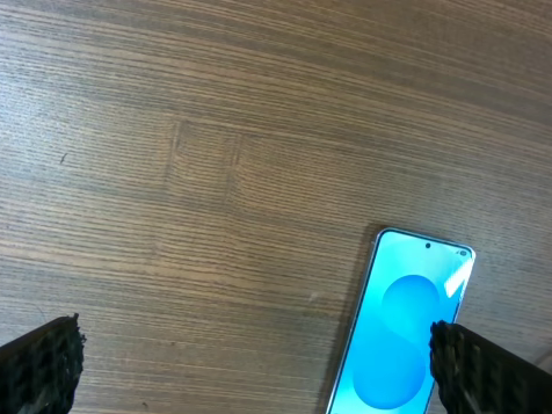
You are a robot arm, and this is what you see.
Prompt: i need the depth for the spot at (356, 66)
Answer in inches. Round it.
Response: 9 inches

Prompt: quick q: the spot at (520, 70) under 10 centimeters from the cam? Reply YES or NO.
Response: NO

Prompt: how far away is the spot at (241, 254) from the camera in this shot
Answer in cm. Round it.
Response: 23 centimeters

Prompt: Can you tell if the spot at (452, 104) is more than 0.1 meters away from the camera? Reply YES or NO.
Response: YES

